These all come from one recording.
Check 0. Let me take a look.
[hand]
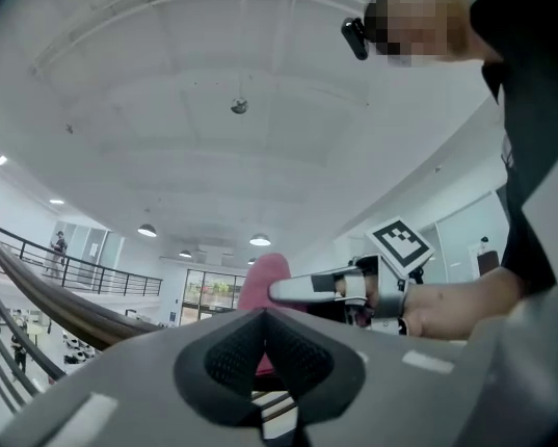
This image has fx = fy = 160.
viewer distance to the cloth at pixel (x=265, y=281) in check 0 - 0.18 metres
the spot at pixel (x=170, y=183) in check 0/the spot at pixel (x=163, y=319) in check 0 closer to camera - the spot at pixel (x=170, y=183) in check 0
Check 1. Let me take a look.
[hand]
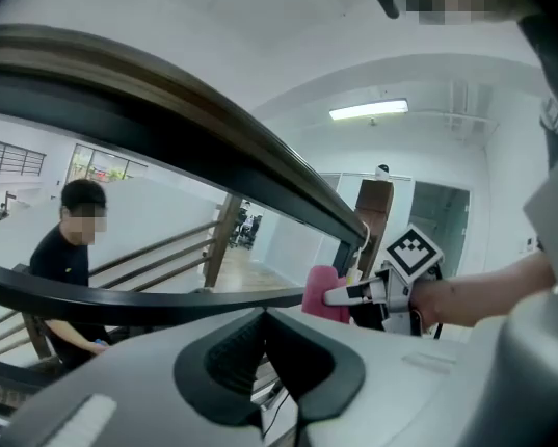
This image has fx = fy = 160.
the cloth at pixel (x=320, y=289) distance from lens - 0.27 metres
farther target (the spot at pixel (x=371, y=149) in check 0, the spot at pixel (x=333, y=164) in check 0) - the spot at pixel (x=333, y=164) in check 0
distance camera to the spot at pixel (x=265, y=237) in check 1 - 3.41 metres
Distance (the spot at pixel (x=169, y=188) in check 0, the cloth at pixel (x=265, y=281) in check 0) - 4.35 metres
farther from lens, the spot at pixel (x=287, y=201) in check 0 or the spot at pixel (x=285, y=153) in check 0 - the spot at pixel (x=287, y=201) in check 0
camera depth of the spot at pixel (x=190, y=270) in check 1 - 1.39 metres
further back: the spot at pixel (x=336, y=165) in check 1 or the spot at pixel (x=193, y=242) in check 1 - the spot at pixel (x=336, y=165) in check 1
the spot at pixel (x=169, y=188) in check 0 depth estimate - 3.43 metres
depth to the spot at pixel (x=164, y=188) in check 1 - 1.16 metres
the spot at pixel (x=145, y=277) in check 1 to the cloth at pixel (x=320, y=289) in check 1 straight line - 1.56 metres
